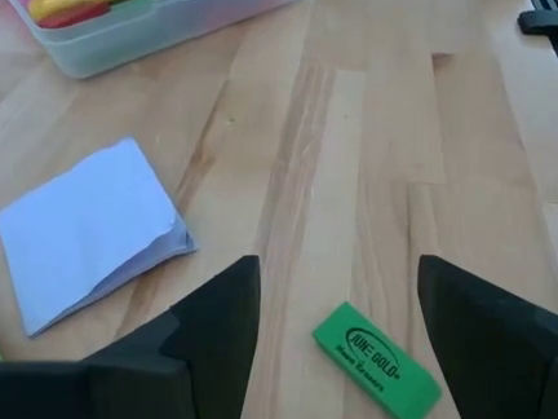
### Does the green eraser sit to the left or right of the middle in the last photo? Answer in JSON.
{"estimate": "right"}

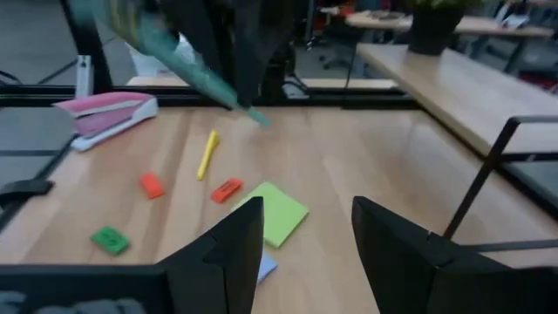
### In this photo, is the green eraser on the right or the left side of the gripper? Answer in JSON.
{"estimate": "left"}

